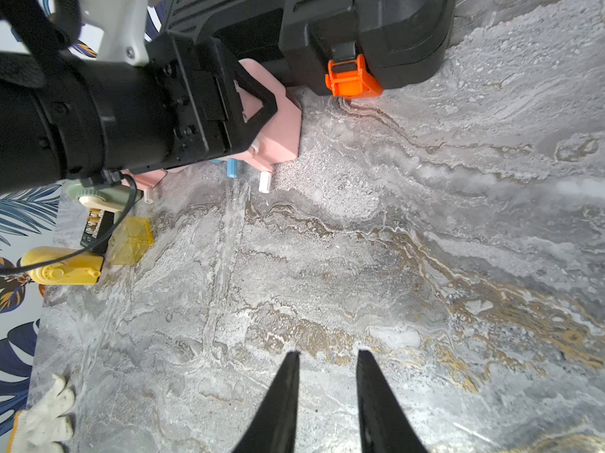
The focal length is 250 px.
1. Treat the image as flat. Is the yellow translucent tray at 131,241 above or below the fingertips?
Above
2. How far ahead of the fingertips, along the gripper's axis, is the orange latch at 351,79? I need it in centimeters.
17.5 centimeters
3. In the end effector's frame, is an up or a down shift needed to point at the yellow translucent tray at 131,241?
Down
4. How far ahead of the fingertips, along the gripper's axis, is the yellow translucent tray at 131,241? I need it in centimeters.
24.8 centimeters
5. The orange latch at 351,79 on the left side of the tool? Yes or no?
No
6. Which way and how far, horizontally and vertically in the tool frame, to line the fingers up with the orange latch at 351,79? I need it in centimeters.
Right by 1.5 centimeters; up by 9.3 centimeters
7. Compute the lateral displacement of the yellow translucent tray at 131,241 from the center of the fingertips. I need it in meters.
Left by 0.287 meters
